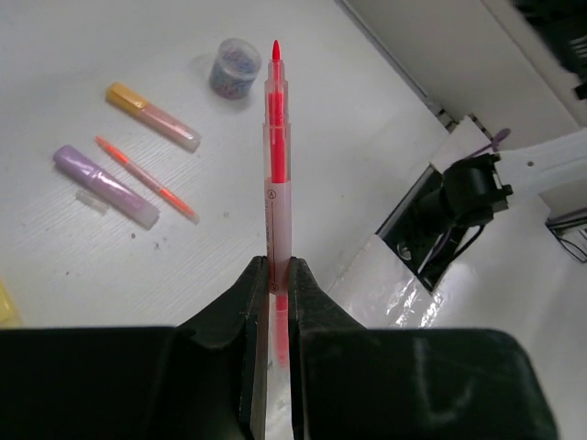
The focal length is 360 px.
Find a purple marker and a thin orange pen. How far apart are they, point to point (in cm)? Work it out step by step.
Purple marker: at (71, 162), depth ≈ 36.8 cm
Thin orange pen: at (116, 155), depth ≈ 40.3 cm
Difference across the image ≈ 3.3 cm
Depth difference = 40.3 − 36.8 = 3.5 cm
Total distance = √(difference across the image² + depth difference²) = √(3.3² + 3.5²) = 4.8 cm
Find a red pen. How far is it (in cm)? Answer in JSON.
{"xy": [276, 127], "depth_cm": 12.1}
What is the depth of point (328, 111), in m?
0.574
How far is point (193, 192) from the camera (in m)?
0.432
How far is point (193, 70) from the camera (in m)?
0.489
